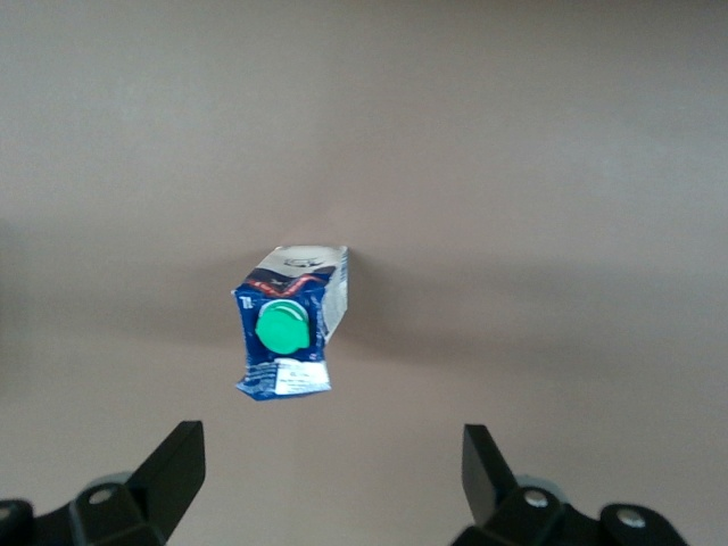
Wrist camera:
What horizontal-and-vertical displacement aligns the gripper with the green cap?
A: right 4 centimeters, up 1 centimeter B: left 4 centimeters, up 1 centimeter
B
